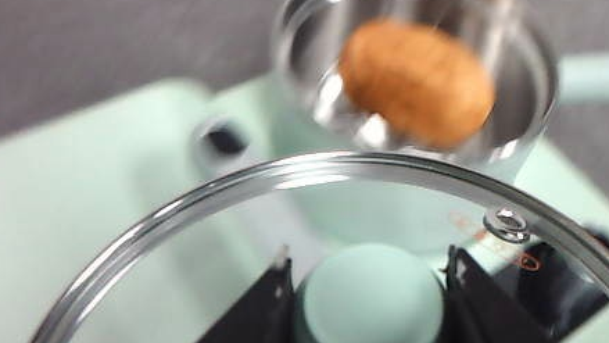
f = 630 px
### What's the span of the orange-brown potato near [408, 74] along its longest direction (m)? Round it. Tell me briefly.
I'd put the orange-brown potato near [408, 74] at 0.09 m.

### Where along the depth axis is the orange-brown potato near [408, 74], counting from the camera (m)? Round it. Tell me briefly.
It's about 0.33 m away.

